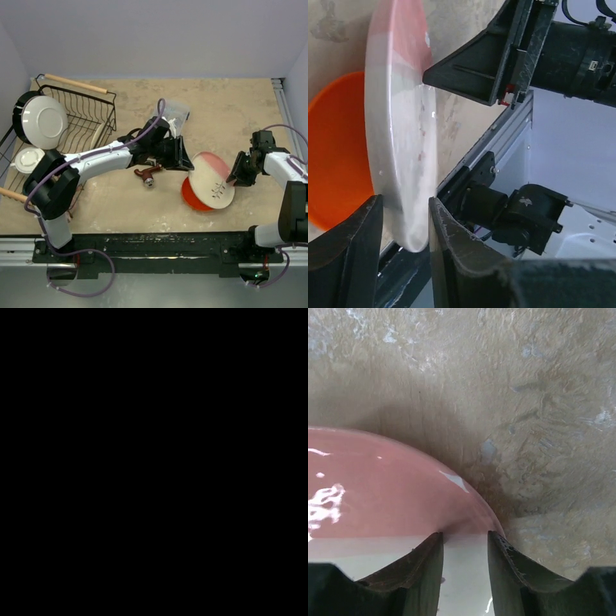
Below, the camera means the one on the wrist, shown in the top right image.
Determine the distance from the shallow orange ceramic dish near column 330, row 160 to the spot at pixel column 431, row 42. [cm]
around 17.6 centimeters
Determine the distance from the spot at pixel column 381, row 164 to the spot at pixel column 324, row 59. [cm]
around 11.5 centimeters
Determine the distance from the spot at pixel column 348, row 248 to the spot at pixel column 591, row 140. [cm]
around 63.2 centimeters
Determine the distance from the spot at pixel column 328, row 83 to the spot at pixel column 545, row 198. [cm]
around 31.6 centimeters
